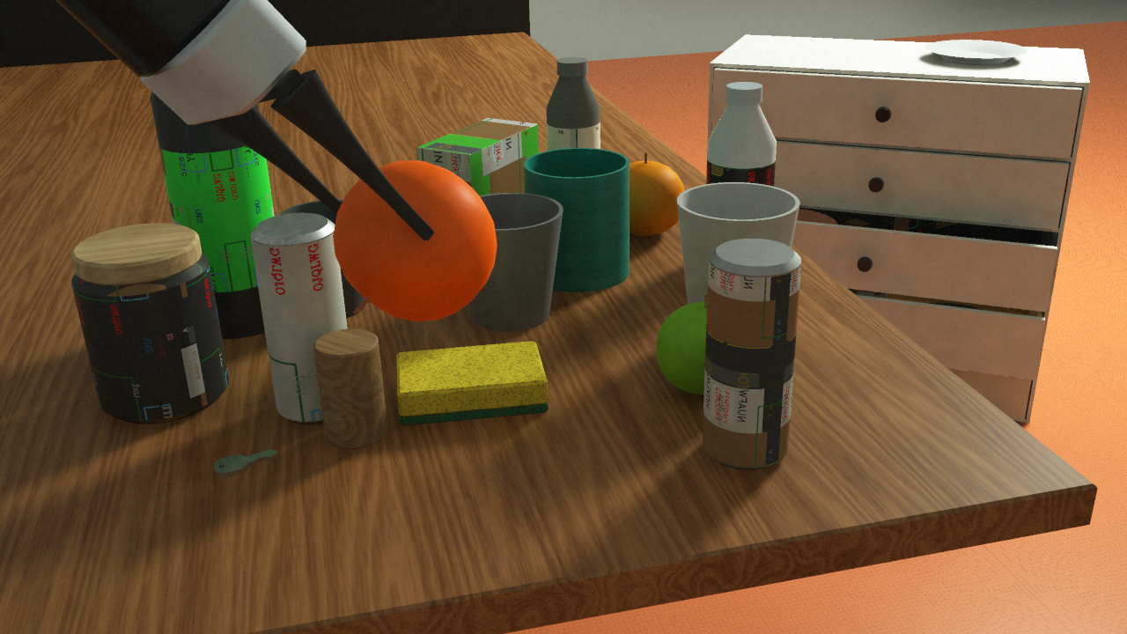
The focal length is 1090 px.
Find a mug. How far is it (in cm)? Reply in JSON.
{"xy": [586, 214], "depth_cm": 89.3}
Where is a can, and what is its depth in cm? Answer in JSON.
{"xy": [298, 305], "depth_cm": 68.7}
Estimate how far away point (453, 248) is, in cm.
52.2
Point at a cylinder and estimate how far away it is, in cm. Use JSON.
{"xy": [350, 387], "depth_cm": 67.9}
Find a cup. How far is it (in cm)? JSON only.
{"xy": [519, 262], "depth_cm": 82.0}
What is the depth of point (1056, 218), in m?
1.89
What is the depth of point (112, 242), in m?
0.72
